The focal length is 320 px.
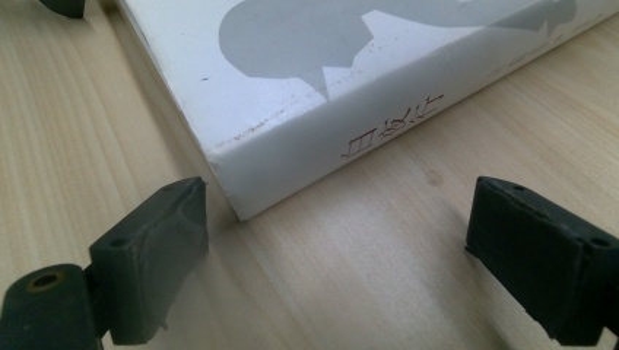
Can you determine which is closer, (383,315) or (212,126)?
(212,126)

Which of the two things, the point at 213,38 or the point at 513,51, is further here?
the point at 513,51

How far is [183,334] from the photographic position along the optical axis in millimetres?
91

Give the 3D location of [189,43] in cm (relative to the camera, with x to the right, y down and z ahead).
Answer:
(-3.0, -3.3, 8.0)

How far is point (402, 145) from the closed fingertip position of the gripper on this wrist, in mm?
33

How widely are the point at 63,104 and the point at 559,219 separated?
17.2 centimetres

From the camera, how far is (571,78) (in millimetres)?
135

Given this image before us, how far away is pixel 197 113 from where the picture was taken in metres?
0.071

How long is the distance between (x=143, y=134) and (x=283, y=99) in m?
0.078

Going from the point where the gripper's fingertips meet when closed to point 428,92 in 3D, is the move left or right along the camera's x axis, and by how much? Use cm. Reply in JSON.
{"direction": "right", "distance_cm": 2.6}

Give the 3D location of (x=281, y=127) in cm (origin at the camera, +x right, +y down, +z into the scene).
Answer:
(-0.6, -1.0, 7.1)

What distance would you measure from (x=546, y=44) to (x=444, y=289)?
101 mm

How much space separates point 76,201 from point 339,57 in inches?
4.04

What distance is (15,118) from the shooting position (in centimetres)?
12.9

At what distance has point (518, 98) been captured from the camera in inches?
5.13

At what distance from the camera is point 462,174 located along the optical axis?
0.114 m

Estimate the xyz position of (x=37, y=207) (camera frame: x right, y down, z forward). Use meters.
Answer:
(-0.095, 0.012, 0.110)

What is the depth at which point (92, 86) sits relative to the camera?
0.137 metres

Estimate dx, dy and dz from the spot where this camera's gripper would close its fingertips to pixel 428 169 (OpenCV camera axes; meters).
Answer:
(0.034, -0.008, 0.003)

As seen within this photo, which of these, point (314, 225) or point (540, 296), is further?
point (314, 225)

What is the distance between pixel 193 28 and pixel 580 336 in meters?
0.109

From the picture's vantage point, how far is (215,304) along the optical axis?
94 millimetres

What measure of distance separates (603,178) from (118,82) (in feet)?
0.637

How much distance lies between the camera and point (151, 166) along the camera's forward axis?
0.384ft

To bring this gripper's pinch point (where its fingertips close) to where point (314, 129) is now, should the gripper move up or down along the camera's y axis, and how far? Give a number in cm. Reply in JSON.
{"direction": "up", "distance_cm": 1.8}
